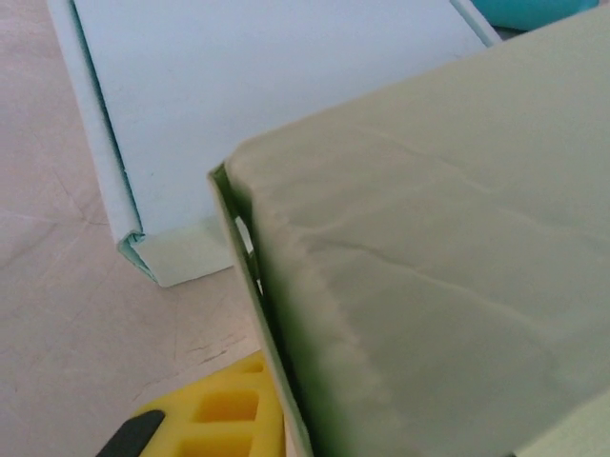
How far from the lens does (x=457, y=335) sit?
53 mm

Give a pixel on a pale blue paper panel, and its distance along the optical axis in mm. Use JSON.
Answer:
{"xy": [267, 95], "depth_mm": 121}

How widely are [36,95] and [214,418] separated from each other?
16.2cm

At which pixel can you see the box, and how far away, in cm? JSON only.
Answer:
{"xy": [429, 286], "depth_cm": 5.8}

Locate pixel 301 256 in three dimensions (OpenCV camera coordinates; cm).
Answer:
(0.0, 0.5, 6.4)

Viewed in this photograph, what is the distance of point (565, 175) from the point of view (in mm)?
70

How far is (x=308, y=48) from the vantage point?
0.132m

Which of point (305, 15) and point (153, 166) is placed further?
point (305, 15)

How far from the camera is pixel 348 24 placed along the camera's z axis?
140 millimetres

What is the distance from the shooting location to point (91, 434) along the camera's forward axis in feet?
0.369

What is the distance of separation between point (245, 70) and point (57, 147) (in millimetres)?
87

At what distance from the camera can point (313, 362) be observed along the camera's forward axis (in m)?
0.061

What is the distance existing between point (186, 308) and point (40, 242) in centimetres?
5.9

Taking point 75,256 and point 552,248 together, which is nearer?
point 552,248

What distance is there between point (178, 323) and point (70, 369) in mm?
36

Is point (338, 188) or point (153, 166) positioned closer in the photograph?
point (338, 188)

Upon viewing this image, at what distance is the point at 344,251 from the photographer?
6.3cm

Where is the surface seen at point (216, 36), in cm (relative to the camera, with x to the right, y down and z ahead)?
(-2.9, -6.7, 12.9)

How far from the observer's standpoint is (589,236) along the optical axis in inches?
2.47
